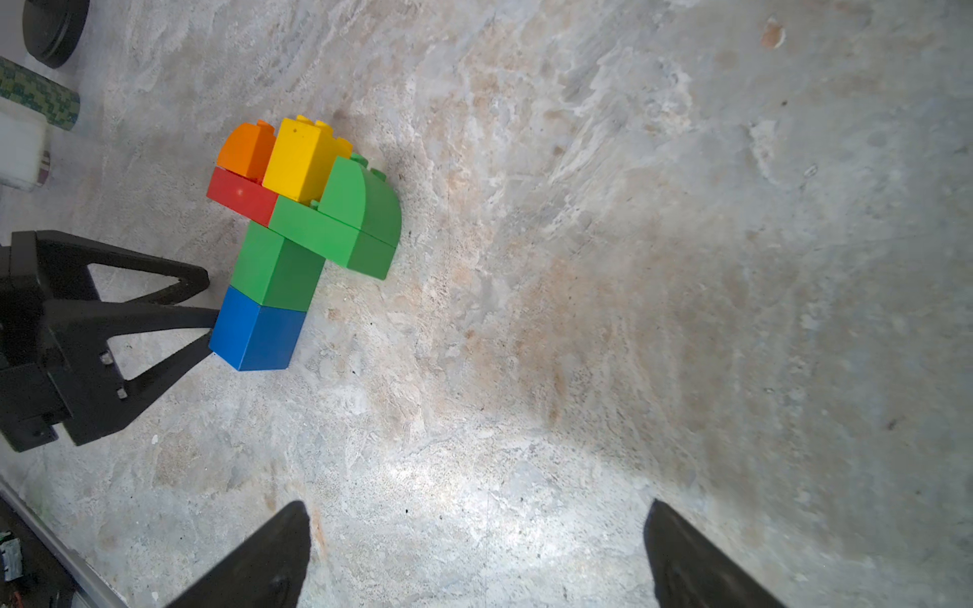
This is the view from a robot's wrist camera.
> Advance the TCP 9 centimetres along its approach direction: would it remain short of the small green brick at [278, 271]?
Yes
> how far up or down should you move the gripper, in its own frame, to line up on the red bar? [cm]
up by 6.0
> Are my finger tips less than 30 centimetres off from the blue brick at [255, 332]?
Yes
> fingers to the yellow brick at [305, 148] how far
[cm] Just the number.
18.9
